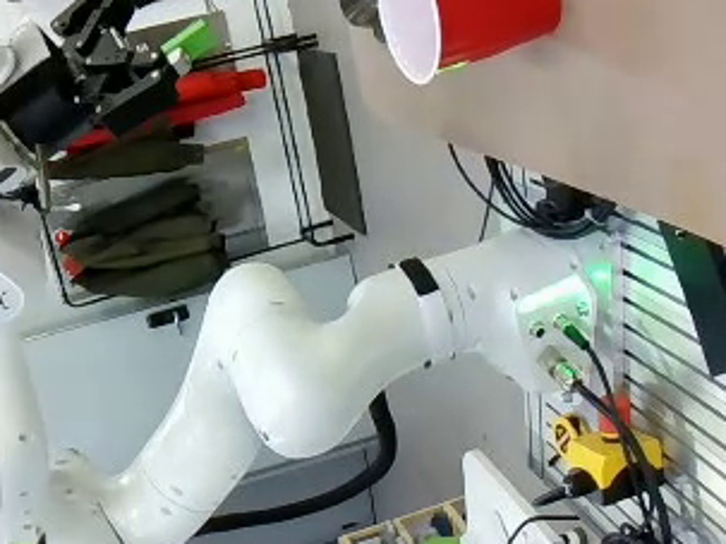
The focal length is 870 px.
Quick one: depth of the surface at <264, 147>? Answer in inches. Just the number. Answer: 144.4
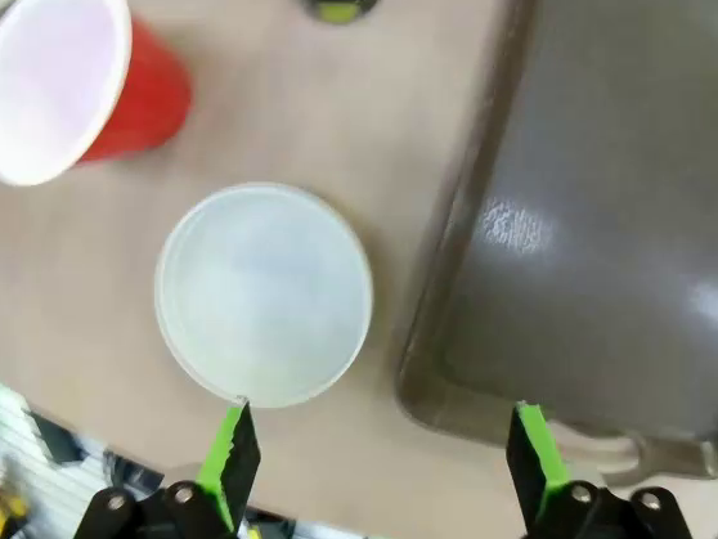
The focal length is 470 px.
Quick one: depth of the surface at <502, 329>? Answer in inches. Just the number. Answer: 10.6
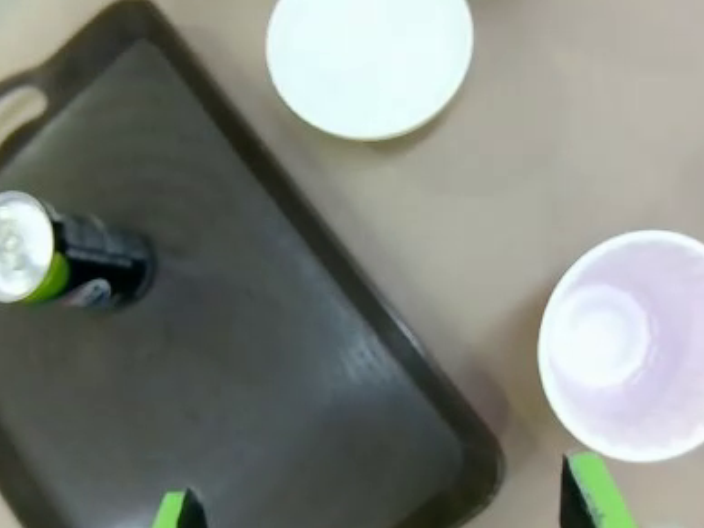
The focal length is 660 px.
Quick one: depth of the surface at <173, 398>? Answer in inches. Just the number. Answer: 15.2
